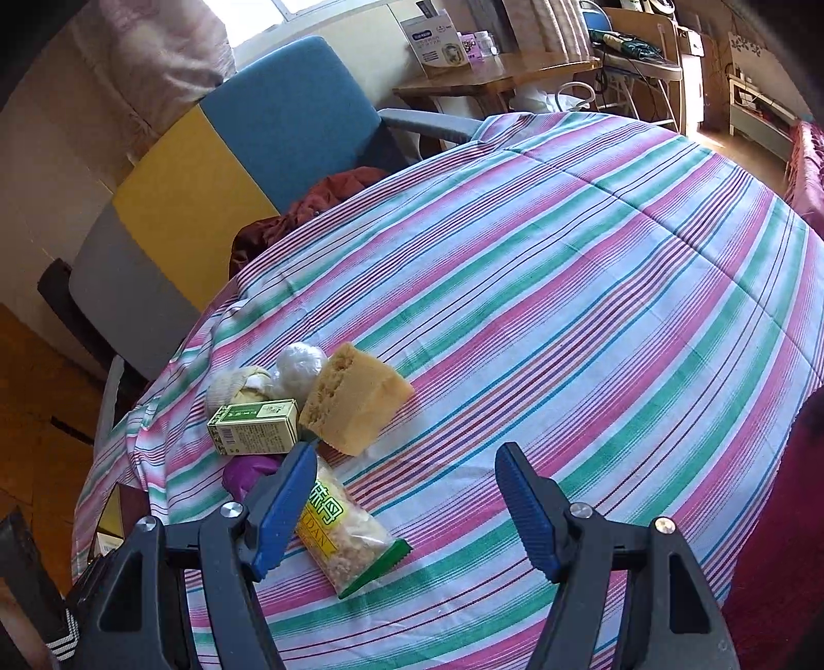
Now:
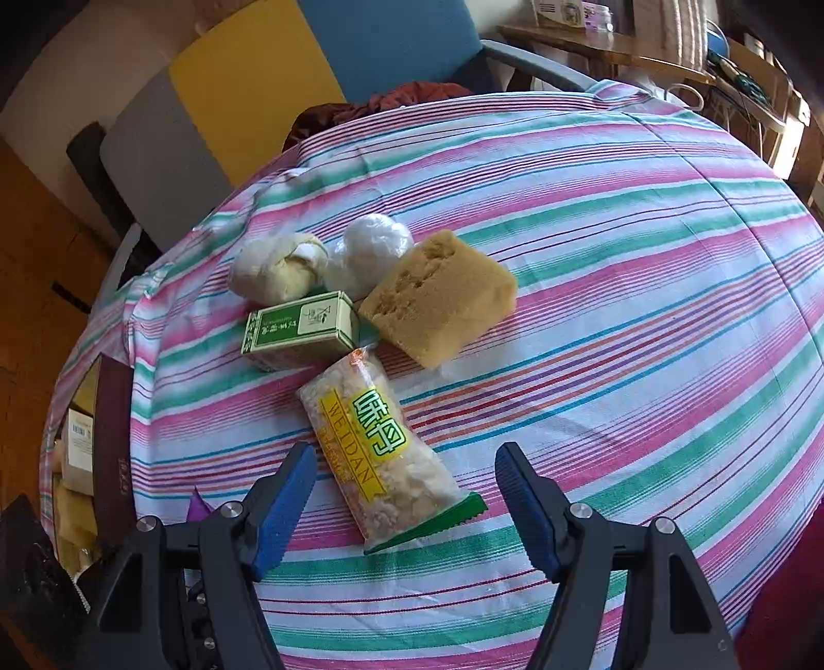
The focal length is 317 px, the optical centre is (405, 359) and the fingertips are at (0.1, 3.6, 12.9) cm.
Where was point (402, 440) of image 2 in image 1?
[340, 511]
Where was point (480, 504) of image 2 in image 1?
[406, 548]
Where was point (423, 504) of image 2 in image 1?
[364, 554]
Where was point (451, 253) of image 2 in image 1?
[350, 363]
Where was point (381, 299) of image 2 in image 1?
[311, 411]
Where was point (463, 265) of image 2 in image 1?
[359, 370]
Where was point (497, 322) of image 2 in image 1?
[402, 404]
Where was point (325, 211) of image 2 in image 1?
[267, 336]
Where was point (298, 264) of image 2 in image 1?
[251, 392]
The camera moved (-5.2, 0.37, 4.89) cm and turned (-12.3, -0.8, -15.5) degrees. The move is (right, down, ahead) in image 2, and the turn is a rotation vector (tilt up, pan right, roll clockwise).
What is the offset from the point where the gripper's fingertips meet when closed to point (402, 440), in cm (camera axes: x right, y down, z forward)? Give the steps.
Same point in image 1: (340, 511)
Lens distortion: too large to triangulate
Depth ≈ 13.5 cm
Right of the camera = (x - centre x) · depth / focal length = (402 - 405) · 13.5 / 317 = -0.1 cm
Down from the camera = (y - centre y) · depth / focal length = (440 - 359) · 13.5 / 317 = 3.4 cm
From the fingertips = (right, down, depth) - fingertips = (-0.1, 3.4, 13.5) - (0.1, 3.6, 12.9) = (-0.2, -0.2, 0.6) cm
Is that point where the fingertips would close? maybe
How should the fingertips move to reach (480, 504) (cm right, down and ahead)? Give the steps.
Same point in image 1: (406, 548)
Lens distortion: too large to triangulate
Depth ≈ 12.2 cm
Right of the camera ≈ 3.2 cm
Down from the camera ≈ 6.2 cm
From the fingertips = (right, down, depth) - fingertips = (3.2, 6.2, 12.2) - (0.1, 3.6, 12.9) = (3.1, 2.6, -0.7) cm
Is that point where the fingertips would close? no
